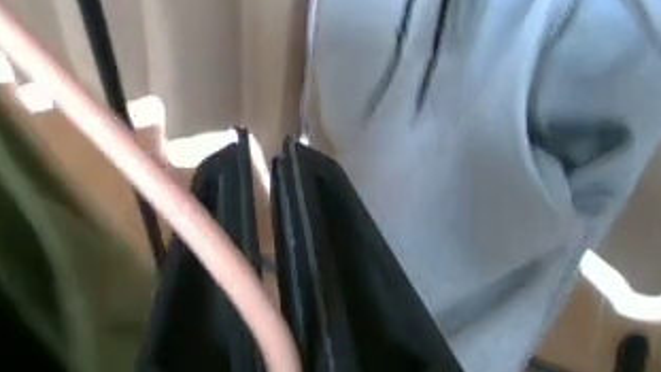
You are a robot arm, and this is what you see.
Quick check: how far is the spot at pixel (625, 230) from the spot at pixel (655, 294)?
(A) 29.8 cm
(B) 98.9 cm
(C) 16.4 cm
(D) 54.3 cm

(C)

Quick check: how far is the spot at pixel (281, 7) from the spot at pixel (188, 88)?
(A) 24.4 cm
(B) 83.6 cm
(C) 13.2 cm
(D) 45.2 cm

(A)

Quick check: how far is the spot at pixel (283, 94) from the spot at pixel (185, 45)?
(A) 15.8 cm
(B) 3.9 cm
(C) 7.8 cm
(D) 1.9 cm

(A)

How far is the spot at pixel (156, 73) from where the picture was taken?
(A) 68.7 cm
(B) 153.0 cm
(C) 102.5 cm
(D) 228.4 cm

(C)

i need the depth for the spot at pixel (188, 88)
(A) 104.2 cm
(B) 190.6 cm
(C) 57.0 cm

(A)

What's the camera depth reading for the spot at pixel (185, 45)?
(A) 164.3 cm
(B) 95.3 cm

(B)

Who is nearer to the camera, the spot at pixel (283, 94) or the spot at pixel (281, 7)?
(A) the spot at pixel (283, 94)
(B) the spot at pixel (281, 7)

(B)

